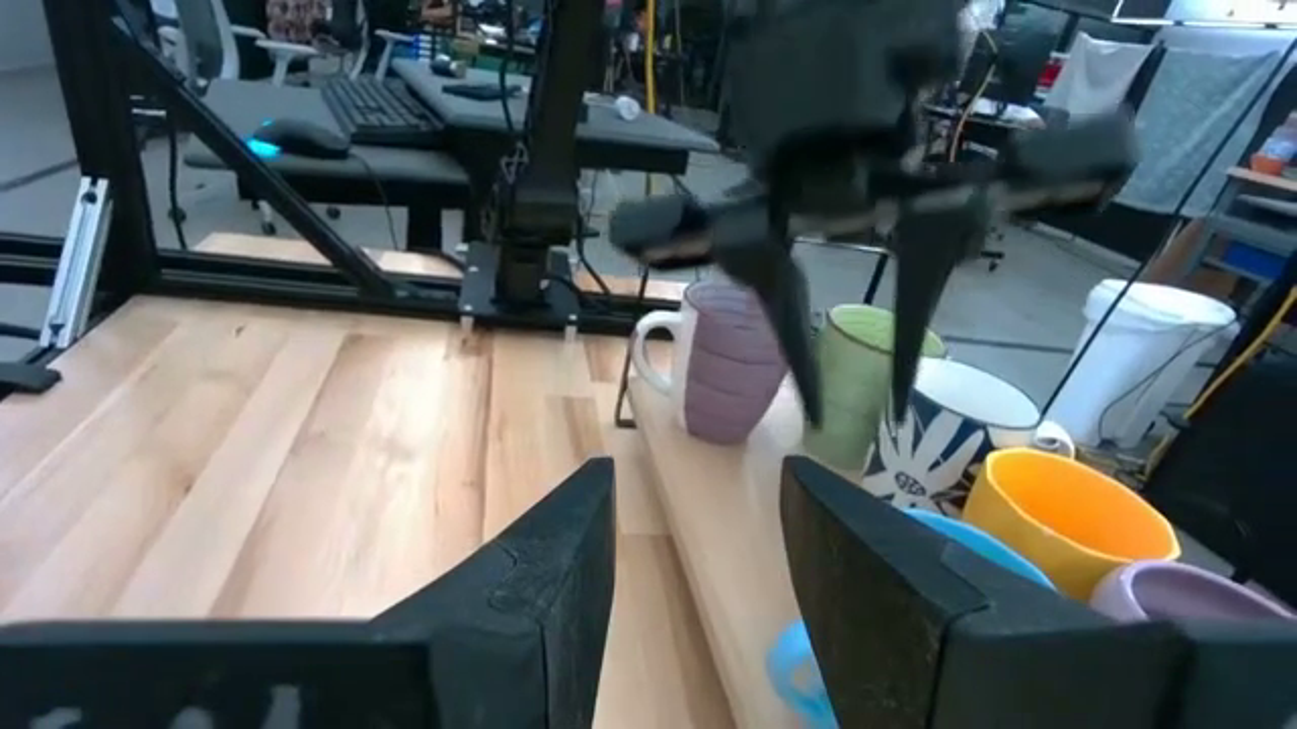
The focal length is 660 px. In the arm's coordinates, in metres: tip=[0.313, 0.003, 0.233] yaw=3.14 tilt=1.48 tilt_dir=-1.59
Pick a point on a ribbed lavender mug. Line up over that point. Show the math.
Ribbed lavender mug: pixel (722, 381)
Going straight down, the gripper lands: below the picture
Error right in the picture ≈ 0.068 m
Error up in the picture ≈ 0.318 m
Picture right, in the arm's axes = (cos(yaw), sin(yaw)) = (cos(3.14), sin(3.14)) = (-1.000, 0.002)
Picture up, in the arm's axes = (-sin(yaw), cos(yaw)) = (-0.002, -1.000)
Move = error right · picture right + error up · picture up = 0.068 · (-1.000, 0.002) + 0.318 · (-0.002, -1.000) = (-0.069, -0.318) m
New position = tip + move = (0.313, 0.003) + (-0.069, -0.318) = (0.244, -0.315) m
Length of the move = √((-0.069)² + (-0.318)²) = 0.325 m
Already lined up (within 0.02 m)? 0.325 ≥ 0.02, so no
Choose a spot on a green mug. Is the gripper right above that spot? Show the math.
Green mug: pixel (854, 343)
Going straight down, the gripper lands: below the picture
Error right in the picture ≈ 0.150 m
Error up in the picture ≈ 0.322 m
Picture right, in the arm's axes = (cos(yaw), sin(yaw)) = (cos(3.14), sin(3.14)) = (-1.000, 0.002)
Picture up, in the arm's axes = (-sin(yaw), cos(yaw)) = (-0.002, -1.000)
Move = error right · picture right + error up · picture up = 0.150 · (-1.000, 0.002) + 0.322 · (-0.002, -1.000) = (-0.151, -0.322) m
New position = tip + move = (0.313, 0.003) + (-0.151, -0.322) = (0.162, -0.319) m
Length of the move = √((-0.151)² + (-0.322)²) = 0.356 m
Lined up (within 0.02 m)? 0.356 ≥ 0.02, so no
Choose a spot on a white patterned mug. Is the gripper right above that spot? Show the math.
White patterned mug: pixel (975, 416)
Going straight down, the gripper lands: below the picture
Error right in the picture ≈ 0.198 m
Error up in the picture ≈ 0.236 m
Picture right, in the arm's axes = (cos(yaw), sin(yaw)) = (cos(3.14), sin(3.14)) = (-1.000, 0.002)
Picture up, in the arm's axes = (-sin(yaw), cos(yaw)) = (-0.002, -1.000)
Move = error right · picture right + error up · picture up = 0.198 · (-1.000, 0.002) + 0.236 · (-0.002, -1.000) = (-0.198, -0.236) m
New position = tip + move = (0.313, 0.003) + (-0.198, -0.236) = (0.115, -0.233) m
Length of the move = √((-0.198)² + (-0.236)²) = 0.308 m
Lined up (within 0.02 m)? 0.308 ≥ 0.02, so no
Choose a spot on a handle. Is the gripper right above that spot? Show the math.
Handle: pixel (663, 320)
Going straight down, the gripper lands: below the picture
Error right in the picture ≈ 0.022 m
Error up in the picture ≈ 0.346 m
Picture right, in the arm's axes = (cos(yaw), sin(yaw)) = (cos(3.14), sin(3.14)) = (-1.000, 0.002)
Picture up, in the arm's axes = (-sin(yaw), cos(yaw)) = (-0.002, -1.000)
Move = error right · picture right + error up · picture up = 0.022 · (-1.000, 0.002) + 0.346 · (-0.002, -1.000) = (-0.023, -0.346) m
New position = tip + move = (0.313, 0.003) + (-0.023, -0.346) = (0.290, -0.343) m
Length of the move = √((-0.023)² + (-0.346)²) = 0.347 m
Lined up (within 0.02 m)? 0.347 ≥ 0.02, so no
